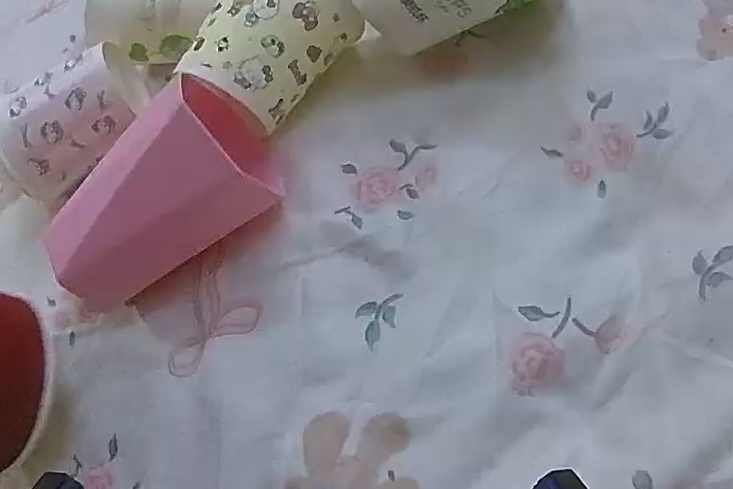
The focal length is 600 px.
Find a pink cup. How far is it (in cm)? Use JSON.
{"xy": [188, 175], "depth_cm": 21.5}
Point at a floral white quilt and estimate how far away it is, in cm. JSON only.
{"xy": [706, 232], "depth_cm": 17.6}
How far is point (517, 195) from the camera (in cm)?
21.6
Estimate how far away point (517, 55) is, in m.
0.231
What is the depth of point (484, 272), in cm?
21.1
